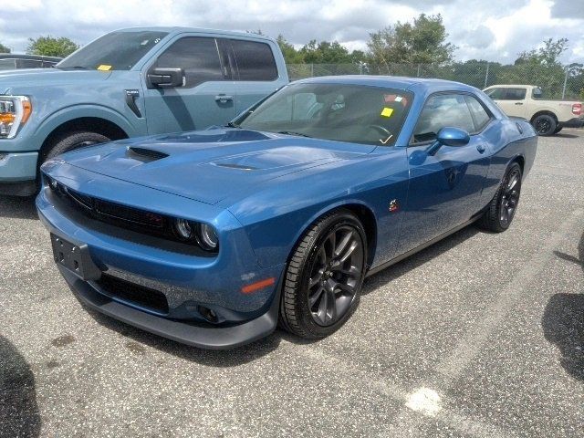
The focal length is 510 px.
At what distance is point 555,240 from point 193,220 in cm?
388

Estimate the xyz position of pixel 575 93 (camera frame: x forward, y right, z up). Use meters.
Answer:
(19.42, 10.84, 4.80)

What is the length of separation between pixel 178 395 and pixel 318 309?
2.77 feet

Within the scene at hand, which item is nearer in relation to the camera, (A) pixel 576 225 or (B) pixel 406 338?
(B) pixel 406 338

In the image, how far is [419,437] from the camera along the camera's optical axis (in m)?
2.04

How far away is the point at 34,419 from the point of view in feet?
6.70

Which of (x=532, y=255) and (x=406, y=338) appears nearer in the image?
(x=406, y=338)

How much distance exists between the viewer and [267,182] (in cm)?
236

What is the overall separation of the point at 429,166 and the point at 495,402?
1511mm

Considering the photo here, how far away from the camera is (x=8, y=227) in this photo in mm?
4363

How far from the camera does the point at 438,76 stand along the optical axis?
21500mm

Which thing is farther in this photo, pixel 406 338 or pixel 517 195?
pixel 517 195

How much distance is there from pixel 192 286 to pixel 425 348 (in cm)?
132

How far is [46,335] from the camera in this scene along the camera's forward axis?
2.67 meters

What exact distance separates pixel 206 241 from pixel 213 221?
6.2 inches

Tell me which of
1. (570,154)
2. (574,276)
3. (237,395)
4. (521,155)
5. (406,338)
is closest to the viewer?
(237,395)

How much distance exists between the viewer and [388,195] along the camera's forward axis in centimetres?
290

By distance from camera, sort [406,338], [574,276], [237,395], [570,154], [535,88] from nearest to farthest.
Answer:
1. [237,395]
2. [406,338]
3. [574,276]
4. [570,154]
5. [535,88]

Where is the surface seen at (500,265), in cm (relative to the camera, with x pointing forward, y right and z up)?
(402, 165, -36)

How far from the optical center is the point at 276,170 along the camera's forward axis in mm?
2535

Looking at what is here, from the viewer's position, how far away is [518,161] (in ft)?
16.1

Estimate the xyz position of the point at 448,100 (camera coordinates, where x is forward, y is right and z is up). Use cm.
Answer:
(389, 120, 91)

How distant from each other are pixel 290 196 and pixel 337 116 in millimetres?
1345
